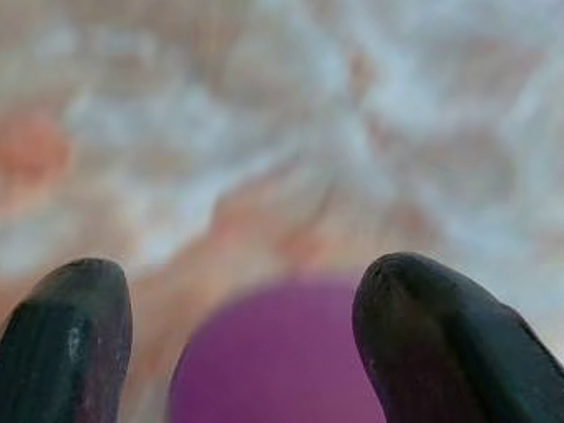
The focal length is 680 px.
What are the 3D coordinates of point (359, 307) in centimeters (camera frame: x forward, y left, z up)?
(11.0, -1.2, -1.5)

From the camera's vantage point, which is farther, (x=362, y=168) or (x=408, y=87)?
(x=408, y=87)

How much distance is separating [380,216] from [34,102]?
169mm

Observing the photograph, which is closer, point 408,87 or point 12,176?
point 12,176

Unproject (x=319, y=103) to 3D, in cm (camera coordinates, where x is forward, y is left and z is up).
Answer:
(36.4, -1.9, 5.6)

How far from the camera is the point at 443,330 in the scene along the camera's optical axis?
0.078 metres

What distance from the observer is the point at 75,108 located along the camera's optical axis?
0.316m

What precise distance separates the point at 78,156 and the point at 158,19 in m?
0.141

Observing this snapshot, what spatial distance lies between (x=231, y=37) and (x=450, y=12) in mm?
175

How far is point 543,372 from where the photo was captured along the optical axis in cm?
7.0

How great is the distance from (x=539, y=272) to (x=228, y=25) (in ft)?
0.733

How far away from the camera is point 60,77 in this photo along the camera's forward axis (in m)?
0.332

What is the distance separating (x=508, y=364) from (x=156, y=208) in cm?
22.1

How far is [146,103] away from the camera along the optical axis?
33.0 cm

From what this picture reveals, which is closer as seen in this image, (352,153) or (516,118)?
(352,153)

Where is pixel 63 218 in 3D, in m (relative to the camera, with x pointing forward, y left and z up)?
(0.262, 0.087, -0.003)

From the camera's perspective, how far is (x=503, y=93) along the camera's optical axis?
41.8cm

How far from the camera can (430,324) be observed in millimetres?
81

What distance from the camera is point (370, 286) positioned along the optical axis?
4.15 inches

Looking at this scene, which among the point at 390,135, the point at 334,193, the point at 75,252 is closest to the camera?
the point at 75,252

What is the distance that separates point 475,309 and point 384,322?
0.066ft

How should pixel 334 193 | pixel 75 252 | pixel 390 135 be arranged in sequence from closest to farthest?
pixel 75 252 < pixel 334 193 < pixel 390 135

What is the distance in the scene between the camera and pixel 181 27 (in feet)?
1.296
